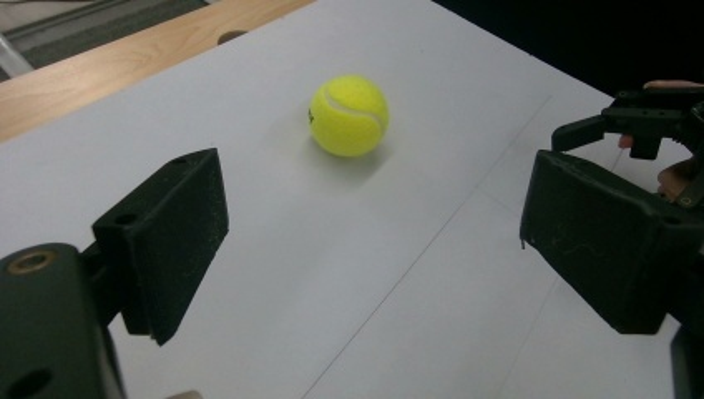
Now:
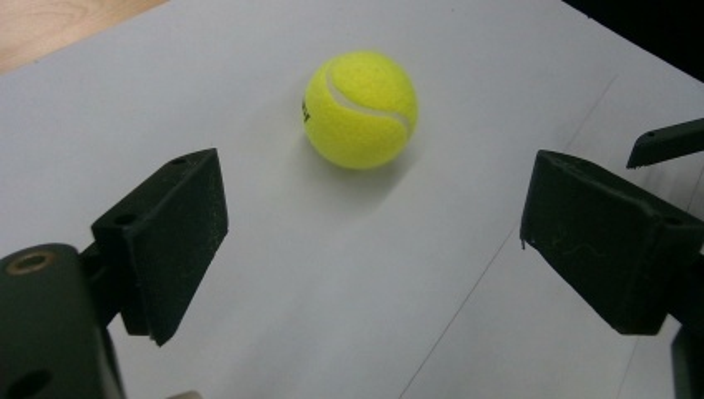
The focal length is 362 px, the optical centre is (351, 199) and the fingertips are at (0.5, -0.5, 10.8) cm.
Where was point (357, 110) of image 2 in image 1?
[345, 111]
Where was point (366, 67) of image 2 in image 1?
[350, 83]
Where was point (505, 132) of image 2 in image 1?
[462, 135]
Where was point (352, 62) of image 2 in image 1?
[342, 81]
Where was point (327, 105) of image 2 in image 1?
[325, 109]
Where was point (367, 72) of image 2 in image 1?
[351, 86]
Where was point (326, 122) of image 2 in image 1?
[324, 120]
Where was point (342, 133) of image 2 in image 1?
[335, 128]
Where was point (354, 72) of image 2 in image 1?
[342, 87]
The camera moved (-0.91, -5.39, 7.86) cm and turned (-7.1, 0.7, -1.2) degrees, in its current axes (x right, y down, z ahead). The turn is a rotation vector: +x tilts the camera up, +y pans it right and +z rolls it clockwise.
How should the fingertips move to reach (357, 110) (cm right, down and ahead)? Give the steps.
Same point in image 1: (345, 111)
Lens distortion: small
With the camera's turn undone = (345, 111) rotated by (7.1, -0.7, 1.2) degrees = (343, 62)
Disparity in y = 62 − 110 = -48 px
Pixels from centre = 62 − 199 = -137 px
Depth = (focal length × move down − pixels from centre × move ahead) / disparity = (362 × (-5.39) − (-137) × 7.86) / (-48) = (-1951.18 − (-1076.82)) / (-48) = -874.36 / (-48) = 18.2 cm
Right of the camera = (x − centre x) × depth / focal length = (357 − 351) × 18.2 / 362 = 0.3 cm
Down from the camera = (y − centre y) × depth / focal length = (110 − 199) × 18.2 / 362 = -4.5 cm
Offset = (right, down, depth) − fingertips = (0.3, -4.5, 18.2) − (0.5, -0.5, 10.8) = (-0.2, -4.0, 7.4) cm
Is that point where the fingertips would close? no
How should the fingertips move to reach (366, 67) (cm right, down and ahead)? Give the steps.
Same point in image 1: (350, 83)
Lens distortion: small
With the camera's turn undone = (350, 83) rotated by (7.1, -0.7, 1.2) degrees = (348, 31)
Disparity in y = 31 − 67 = -36 px
Pixels from centre = 31 − 199 = -168 px
Depth = (focal length × move down − pixels from centre × move ahead) / disparity = (362 × (-5.39) − (-168) × 7.86) / (-36) = (-1951.18 − (-1320.48)) / (-36) = -630.7 / (-36) = 17.5 cm
Right of the camera = (x − centre x) × depth / focal length = (366 − 351) × 17.5 / 362 = 0.7 cm
Down from the camera = (y − centre y) × depth / focal length = (67 − 199) × 17.5 / 362 = -6.4 cm
Offset = (right, down, depth) − fingertips = (0.7, -6.4, 17.5) − (0.5, -0.5, 10.8) = (0.2, -5.9, 6.7) cm
Is that point where the fingertips would close? no
